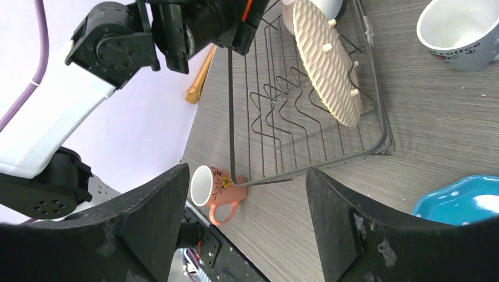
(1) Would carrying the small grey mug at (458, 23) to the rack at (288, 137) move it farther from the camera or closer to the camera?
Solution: Farther
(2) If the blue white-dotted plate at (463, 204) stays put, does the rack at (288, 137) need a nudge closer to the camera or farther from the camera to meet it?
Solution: Closer
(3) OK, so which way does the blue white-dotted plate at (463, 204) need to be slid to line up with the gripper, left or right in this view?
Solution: Left
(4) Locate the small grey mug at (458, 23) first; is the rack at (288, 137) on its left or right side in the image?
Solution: Left
